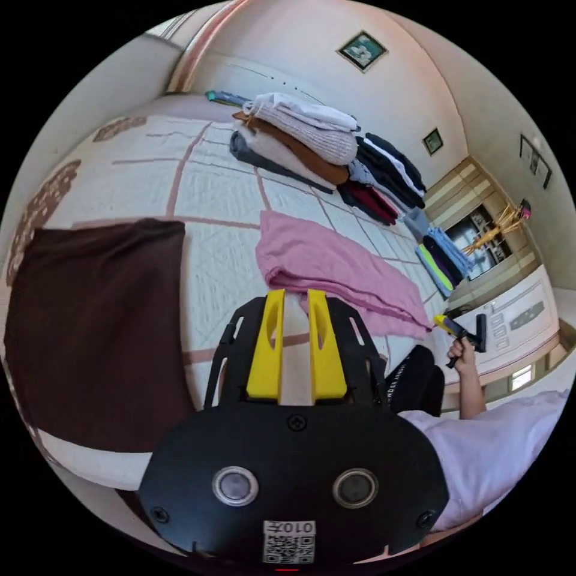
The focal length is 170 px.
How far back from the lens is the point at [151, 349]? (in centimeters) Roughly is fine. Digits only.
13
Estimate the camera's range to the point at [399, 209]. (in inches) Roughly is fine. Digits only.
27
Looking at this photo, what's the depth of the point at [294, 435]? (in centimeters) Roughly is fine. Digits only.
4
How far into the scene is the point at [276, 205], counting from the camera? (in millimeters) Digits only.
380
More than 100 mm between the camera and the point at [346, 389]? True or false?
false
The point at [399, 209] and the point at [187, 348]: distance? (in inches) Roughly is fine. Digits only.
38
